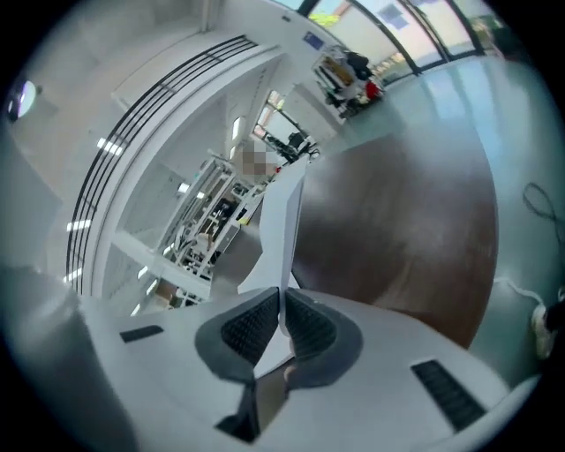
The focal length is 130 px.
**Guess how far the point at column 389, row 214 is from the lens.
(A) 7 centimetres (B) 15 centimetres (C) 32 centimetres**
B

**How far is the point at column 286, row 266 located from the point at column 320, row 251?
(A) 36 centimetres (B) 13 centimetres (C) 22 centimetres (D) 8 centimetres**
B

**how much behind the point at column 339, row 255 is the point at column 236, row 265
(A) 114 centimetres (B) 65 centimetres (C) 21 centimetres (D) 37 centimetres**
D

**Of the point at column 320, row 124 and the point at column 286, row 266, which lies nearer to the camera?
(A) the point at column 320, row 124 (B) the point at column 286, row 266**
B

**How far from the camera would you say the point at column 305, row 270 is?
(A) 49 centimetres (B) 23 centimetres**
B

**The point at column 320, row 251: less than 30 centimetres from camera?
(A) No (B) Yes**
B

